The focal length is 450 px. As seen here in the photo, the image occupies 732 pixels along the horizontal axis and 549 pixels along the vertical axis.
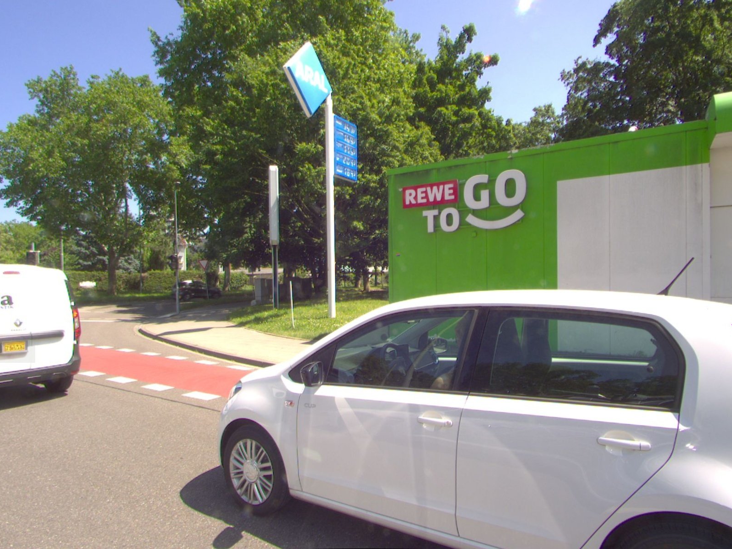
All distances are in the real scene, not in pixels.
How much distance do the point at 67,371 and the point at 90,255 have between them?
193 feet

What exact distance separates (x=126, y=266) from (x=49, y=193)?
25.5 metres

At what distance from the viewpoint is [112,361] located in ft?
29.3

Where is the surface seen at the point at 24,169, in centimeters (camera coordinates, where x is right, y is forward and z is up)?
(-2679, 3538, 792)

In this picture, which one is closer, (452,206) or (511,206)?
(511,206)

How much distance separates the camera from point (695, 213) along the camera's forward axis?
7.31m

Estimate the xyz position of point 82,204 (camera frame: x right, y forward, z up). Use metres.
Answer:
(-26.61, 42.21, 6.29)

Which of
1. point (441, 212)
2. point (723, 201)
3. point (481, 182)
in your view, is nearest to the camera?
point (723, 201)

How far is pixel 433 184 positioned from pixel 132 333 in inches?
427

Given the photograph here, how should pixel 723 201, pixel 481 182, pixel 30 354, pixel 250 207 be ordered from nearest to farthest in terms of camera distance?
pixel 30 354 → pixel 723 201 → pixel 481 182 → pixel 250 207

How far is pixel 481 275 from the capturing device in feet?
30.1

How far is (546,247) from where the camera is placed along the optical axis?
8.50 metres

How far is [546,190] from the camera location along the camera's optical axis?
8.49 meters

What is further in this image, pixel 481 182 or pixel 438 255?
pixel 438 255

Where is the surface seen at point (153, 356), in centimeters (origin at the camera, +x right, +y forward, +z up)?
(-457, 967, -170)

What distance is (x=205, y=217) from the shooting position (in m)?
48.6

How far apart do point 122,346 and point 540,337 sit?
1135 centimetres

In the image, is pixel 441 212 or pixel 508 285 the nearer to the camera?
pixel 508 285

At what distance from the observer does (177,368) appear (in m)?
8.35

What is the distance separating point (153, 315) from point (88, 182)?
18207 millimetres

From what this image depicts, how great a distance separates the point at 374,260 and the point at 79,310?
2454 cm

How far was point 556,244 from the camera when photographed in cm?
841

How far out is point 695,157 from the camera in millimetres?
7309
